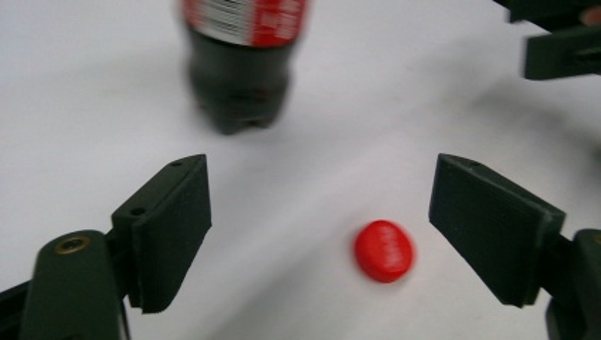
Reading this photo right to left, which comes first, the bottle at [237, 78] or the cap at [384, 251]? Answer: The cap
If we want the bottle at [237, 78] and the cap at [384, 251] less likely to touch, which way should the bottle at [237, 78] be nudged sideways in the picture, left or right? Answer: Left
